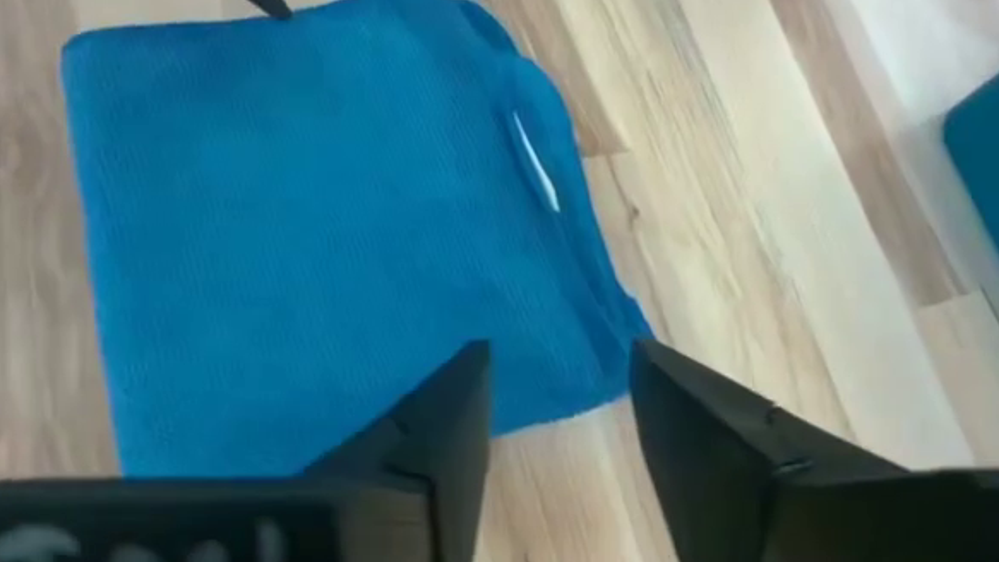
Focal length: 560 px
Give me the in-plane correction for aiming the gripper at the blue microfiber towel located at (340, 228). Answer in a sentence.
Getting the TCP in line with the blue microfiber towel takes 59 mm to the left and 7 mm up.

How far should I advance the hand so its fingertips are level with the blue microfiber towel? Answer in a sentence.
The along-axis distance from the fingertips to the blue microfiber towel works out to 63 mm.

